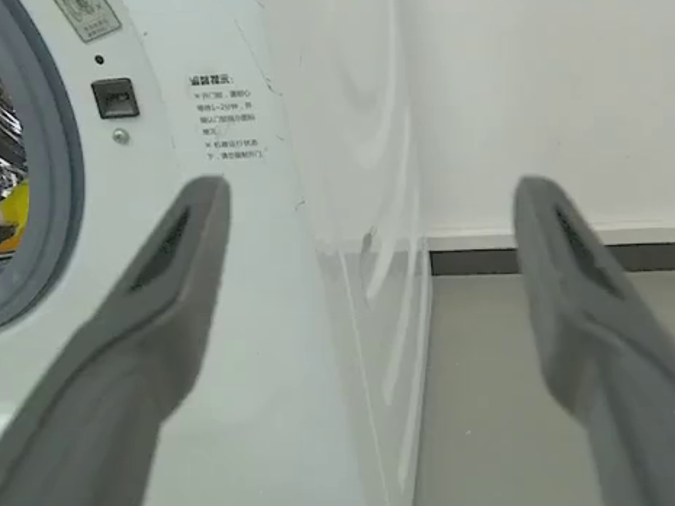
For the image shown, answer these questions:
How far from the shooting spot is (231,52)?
1.086ft

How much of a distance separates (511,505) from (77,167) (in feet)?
1.678

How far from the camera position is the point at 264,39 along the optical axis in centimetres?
32.6

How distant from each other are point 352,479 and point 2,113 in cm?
54.6

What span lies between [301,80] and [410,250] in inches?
17.12

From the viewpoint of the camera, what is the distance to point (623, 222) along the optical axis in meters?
0.901

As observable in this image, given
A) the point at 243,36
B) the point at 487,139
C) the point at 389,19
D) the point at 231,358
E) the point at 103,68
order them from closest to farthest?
1. the point at 243,36
2. the point at 103,68
3. the point at 231,358
4. the point at 389,19
5. the point at 487,139

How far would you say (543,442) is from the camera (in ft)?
2.468

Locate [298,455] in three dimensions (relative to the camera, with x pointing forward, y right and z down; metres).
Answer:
(0.480, -0.026, 0.129)

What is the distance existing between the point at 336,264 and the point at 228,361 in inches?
3.46

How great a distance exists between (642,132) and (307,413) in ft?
1.929

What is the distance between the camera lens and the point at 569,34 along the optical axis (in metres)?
0.785

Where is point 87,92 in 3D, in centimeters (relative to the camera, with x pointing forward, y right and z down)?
(38.1, -13.6, -8.7)

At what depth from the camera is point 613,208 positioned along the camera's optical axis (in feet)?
2.936

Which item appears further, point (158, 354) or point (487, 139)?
point (487, 139)

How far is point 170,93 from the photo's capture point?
34.9 cm

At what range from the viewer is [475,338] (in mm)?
897

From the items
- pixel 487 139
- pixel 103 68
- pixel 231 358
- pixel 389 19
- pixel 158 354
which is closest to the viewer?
pixel 158 354

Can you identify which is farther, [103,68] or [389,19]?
[389,19]

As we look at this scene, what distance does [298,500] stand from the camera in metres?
0.506

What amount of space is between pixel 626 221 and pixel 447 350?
0.281 m

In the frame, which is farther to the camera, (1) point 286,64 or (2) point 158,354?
(1) point 286,64

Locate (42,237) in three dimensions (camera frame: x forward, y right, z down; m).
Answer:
(0.439, -0.179, -0.010)
